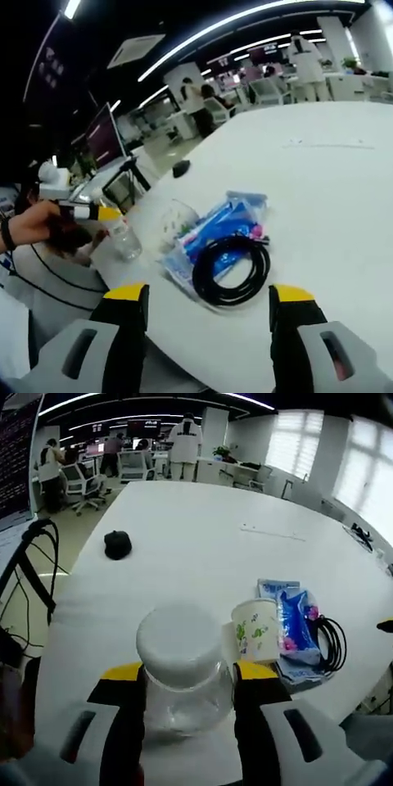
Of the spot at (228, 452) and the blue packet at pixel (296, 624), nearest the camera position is the blue packet at pixel (296, 624).
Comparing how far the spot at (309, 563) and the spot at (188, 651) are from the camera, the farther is the spot at (309, 563).
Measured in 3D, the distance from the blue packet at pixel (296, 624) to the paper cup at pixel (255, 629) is 0.104 meters.
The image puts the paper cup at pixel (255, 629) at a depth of 0.207 meters.
